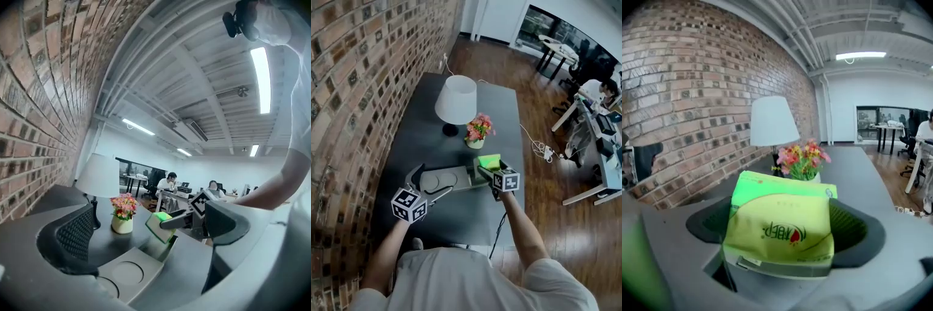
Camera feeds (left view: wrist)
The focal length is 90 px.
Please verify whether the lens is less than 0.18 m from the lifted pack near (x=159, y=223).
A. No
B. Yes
A
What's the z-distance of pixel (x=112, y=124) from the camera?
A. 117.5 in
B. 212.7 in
A
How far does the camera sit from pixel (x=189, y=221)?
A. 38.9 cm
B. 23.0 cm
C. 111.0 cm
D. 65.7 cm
B
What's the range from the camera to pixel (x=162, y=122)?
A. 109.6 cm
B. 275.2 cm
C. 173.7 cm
B
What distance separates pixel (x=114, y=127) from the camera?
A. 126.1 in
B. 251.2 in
A
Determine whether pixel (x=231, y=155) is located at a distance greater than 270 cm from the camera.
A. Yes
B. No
A
